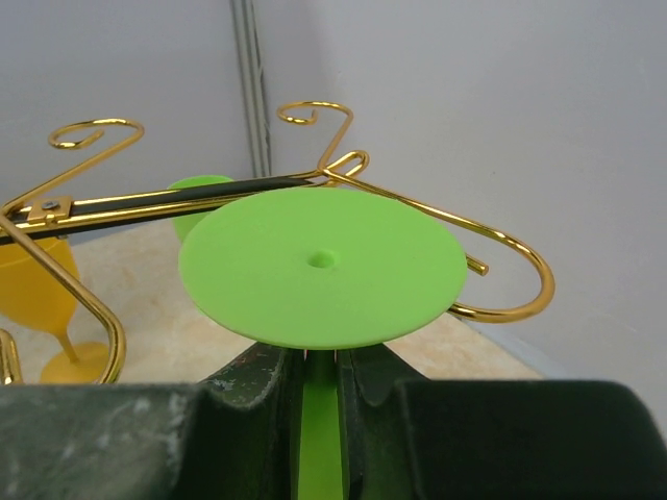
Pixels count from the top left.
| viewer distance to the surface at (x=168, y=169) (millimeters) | 812 |
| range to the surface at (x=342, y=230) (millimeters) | 121 |
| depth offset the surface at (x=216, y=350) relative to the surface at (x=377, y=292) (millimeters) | 392 |
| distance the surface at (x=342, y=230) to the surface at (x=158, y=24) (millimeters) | 757 |
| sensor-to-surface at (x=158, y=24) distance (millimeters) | 696 |
